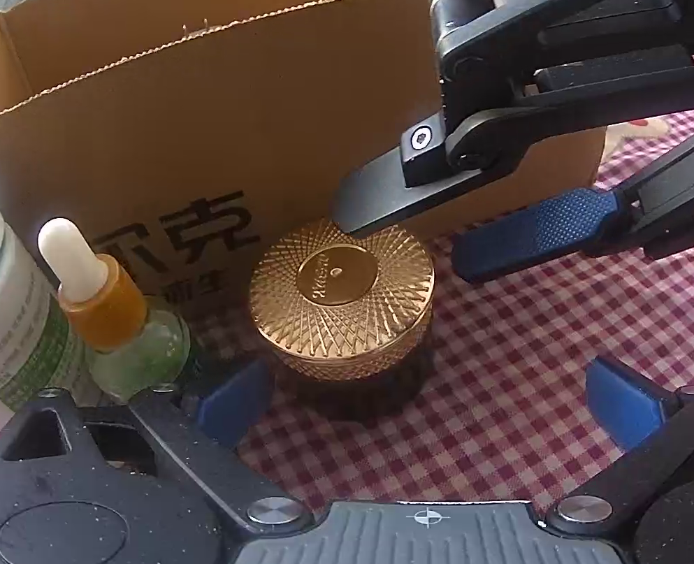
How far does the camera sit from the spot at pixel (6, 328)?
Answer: It's about 4.5 inches away.
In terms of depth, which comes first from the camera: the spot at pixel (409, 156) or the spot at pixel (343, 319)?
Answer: The spot at pixel (409, 156) is in front.
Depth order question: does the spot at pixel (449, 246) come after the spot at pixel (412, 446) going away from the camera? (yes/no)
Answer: Yes
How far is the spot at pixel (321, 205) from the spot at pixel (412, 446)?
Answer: Roughly 3.3 inches.
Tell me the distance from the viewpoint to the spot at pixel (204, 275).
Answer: About 7.3 inches.
